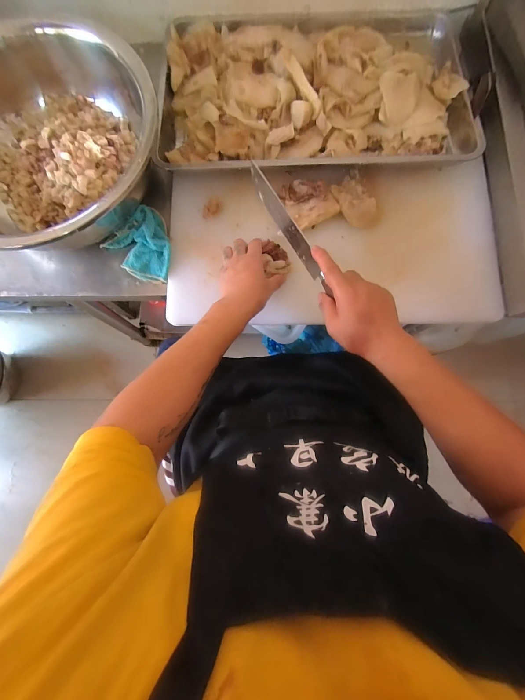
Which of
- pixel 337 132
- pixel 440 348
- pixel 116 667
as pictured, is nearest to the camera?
pixel 116 667

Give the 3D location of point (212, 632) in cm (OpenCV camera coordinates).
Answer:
(-2.8, 15.9, 16.7)

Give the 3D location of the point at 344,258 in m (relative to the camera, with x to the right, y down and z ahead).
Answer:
(0.156, -0.173, 0.558)

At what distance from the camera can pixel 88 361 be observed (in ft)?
4.75

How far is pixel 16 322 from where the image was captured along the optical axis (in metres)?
1.34

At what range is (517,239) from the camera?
509mm

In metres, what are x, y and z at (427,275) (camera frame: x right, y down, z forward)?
(0.294, -0.134, 0.527)

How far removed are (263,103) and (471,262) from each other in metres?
0.48

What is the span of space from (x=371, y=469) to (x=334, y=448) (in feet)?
0.13

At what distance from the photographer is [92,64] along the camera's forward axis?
495mm

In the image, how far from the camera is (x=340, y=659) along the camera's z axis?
0.521 feet

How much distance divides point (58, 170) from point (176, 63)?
0.31 metres

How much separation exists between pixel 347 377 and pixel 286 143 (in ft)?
1.47

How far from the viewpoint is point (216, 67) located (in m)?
0.60

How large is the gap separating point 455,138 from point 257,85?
15.25 inches

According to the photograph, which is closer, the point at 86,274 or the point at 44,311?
the point at 86,274

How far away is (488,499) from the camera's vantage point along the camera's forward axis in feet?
1.12

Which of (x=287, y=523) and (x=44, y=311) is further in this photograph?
(x=44, y=311)

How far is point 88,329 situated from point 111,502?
4.604ft

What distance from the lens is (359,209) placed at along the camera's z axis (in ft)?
1.76

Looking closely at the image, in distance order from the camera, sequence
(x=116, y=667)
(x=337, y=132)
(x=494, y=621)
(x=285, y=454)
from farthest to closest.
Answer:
(x=337, y=132), (x=285, y=454), (x=494, y=621), (x=116, y=667)

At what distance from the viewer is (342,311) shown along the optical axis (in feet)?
1.24
